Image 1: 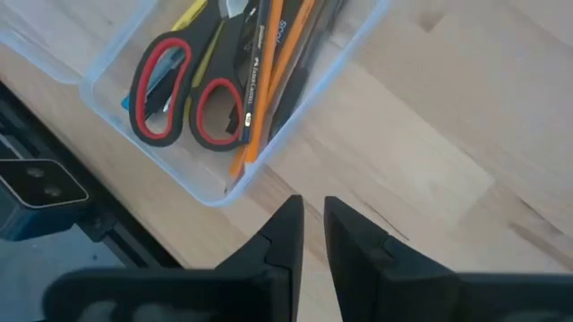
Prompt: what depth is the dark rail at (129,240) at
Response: Looks like 20.4cm.

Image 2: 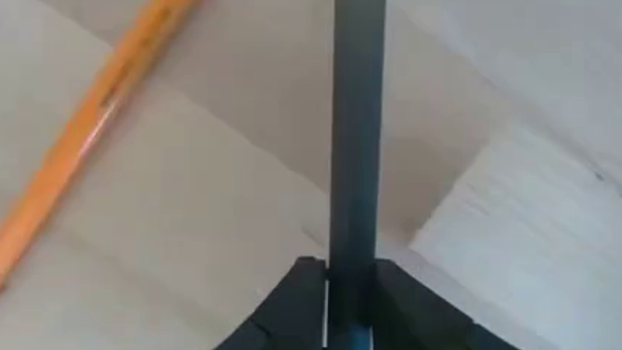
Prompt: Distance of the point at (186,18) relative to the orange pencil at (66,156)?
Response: It's about 4.5cm.

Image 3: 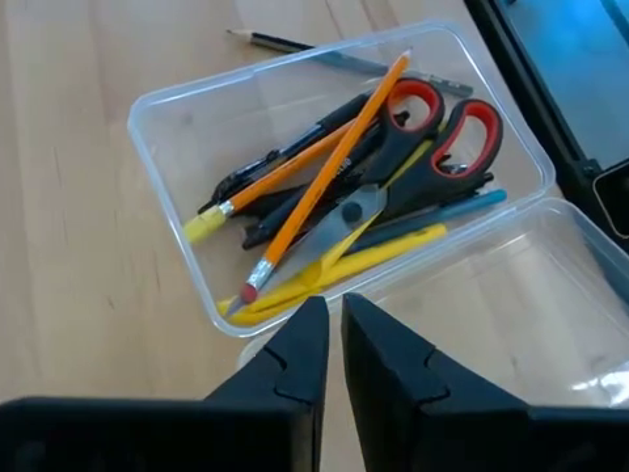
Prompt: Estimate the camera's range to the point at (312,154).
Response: I'd estimate 23.6cm.

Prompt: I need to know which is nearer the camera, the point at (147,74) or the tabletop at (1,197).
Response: That's the tabletop at (1,197).

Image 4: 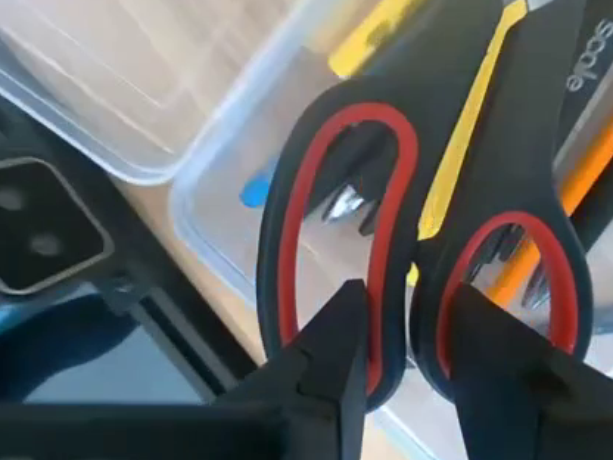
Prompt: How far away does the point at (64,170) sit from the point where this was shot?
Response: 17.7cm or so.

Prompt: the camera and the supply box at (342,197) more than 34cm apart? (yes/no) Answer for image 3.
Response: No

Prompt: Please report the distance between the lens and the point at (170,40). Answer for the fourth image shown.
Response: Its depth is about 16.5cm.

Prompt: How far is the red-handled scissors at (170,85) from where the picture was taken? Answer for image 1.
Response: I'd say 19.9cm.

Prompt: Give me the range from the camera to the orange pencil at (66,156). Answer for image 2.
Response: I'd estimate 11.7cm.

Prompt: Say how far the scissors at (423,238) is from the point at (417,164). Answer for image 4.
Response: They're about 1.5cm apart.

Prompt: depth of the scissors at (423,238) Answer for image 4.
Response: Around 9.4cm.

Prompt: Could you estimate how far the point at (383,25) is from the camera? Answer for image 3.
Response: It's about 32.2cm away.

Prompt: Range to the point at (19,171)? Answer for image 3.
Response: Looks like 21.1cm.

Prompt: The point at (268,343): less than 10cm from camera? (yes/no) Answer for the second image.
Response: Yes

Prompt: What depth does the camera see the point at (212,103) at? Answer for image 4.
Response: Somewhere near 16.7cm.

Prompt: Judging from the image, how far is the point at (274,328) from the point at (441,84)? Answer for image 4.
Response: They're about 5.7cm apart.

